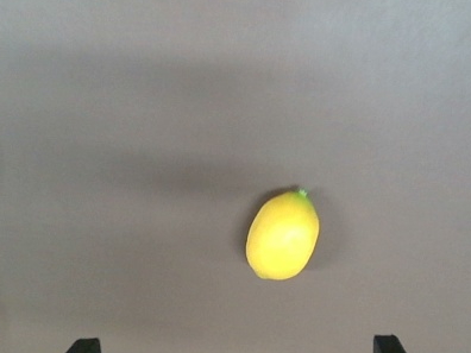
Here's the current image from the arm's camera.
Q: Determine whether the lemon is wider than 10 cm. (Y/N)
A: N
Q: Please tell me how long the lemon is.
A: Measured along its longest side, the lemon is about 9.2 cm.
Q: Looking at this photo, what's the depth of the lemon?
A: Seen from the camera, the lemon lies at a depth of 39.7 cm.
